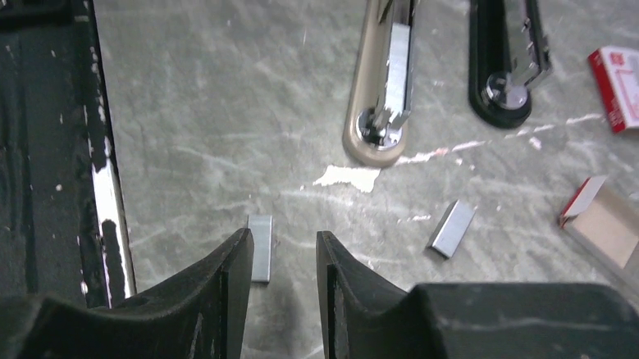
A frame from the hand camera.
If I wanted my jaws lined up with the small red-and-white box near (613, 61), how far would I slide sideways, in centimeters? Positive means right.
+23.5
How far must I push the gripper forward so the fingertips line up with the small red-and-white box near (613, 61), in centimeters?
15.9
